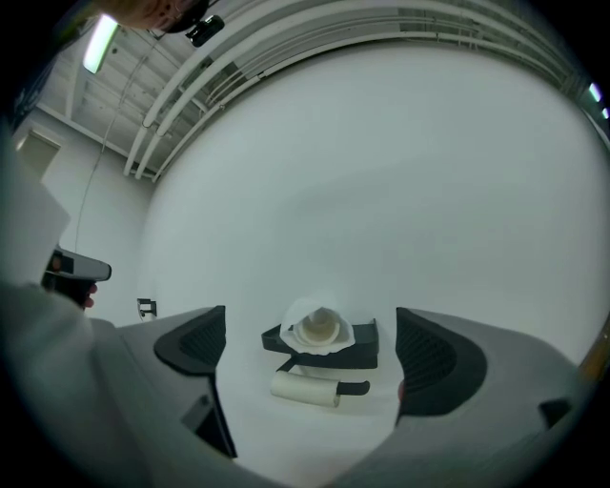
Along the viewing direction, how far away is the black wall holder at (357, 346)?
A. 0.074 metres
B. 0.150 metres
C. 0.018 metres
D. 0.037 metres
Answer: B
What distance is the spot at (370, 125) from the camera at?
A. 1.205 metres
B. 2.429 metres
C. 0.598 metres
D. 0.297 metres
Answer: D
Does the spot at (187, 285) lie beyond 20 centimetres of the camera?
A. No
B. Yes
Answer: B
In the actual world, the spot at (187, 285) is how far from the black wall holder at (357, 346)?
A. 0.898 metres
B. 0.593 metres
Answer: B
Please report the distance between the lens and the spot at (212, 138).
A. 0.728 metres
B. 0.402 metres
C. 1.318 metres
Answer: A
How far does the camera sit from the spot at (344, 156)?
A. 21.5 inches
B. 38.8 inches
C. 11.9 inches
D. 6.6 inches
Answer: C
